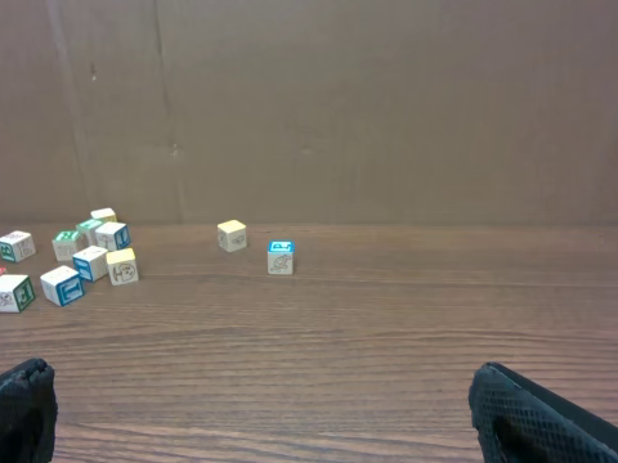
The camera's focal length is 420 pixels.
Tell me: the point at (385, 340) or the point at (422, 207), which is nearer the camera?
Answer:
It looks like the point at (385, 340) is nearer.
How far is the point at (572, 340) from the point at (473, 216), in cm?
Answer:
Estimated: 26.8 cm.
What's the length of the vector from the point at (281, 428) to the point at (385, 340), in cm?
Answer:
Somewhere around 13.5 cm.
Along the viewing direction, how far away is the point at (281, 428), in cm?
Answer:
I'd estimate 30.0 cm.
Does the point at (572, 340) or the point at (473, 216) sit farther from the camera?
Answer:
the point at (473, 216)
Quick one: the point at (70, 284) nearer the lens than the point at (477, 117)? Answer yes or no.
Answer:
yes
